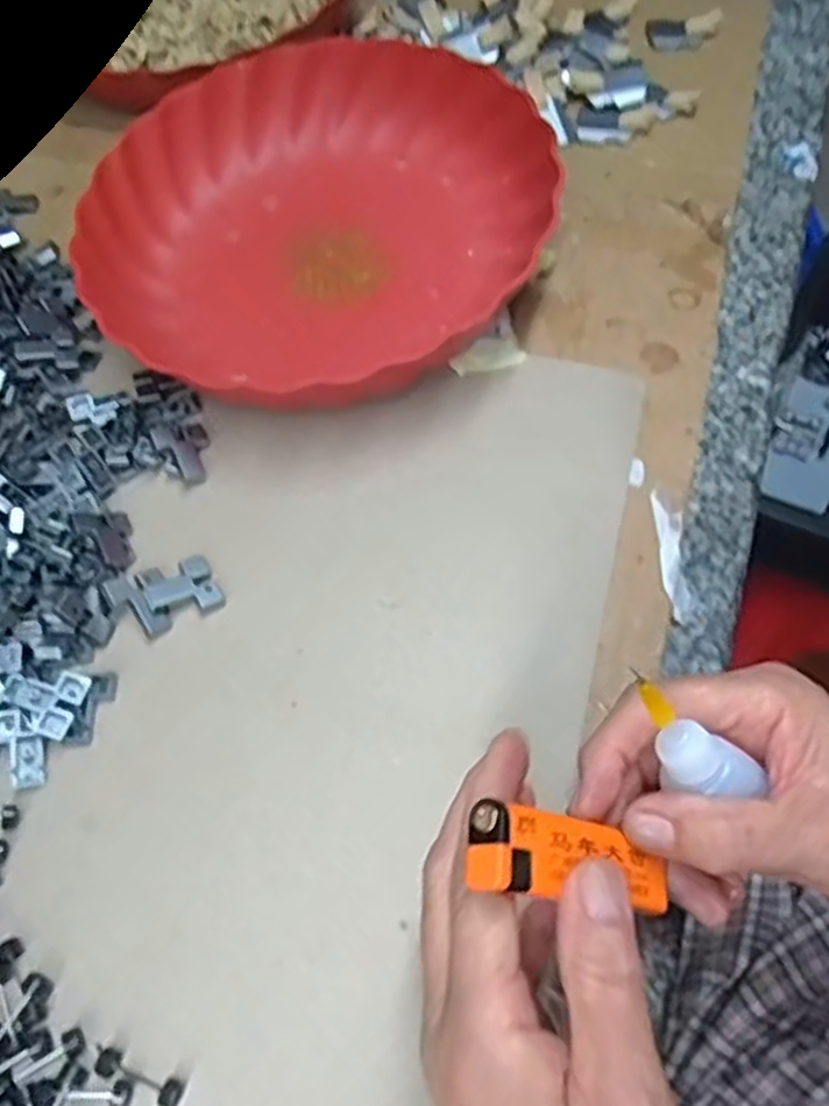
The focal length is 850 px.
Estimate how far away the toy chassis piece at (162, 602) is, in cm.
37.7
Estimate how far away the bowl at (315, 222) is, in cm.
47.5
